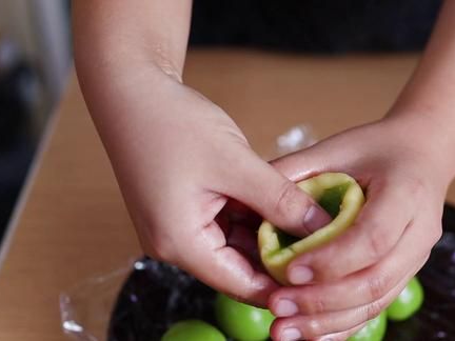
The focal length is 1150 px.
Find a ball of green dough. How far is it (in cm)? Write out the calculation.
Location: (407, 301)
Opposite edges: (392, 320), (420, 283)
Size in pixels = sqrt((420 - 392)^2 + (320 - 283)^2) = 46 px
Physical size: about 2.9 cm
Depth = focal length * physical size / size in pixels = 1150 * 2.9 / 46 = 72.5 cm
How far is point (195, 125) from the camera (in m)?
0.595
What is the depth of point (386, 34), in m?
0.963
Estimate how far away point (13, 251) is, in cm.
77.6
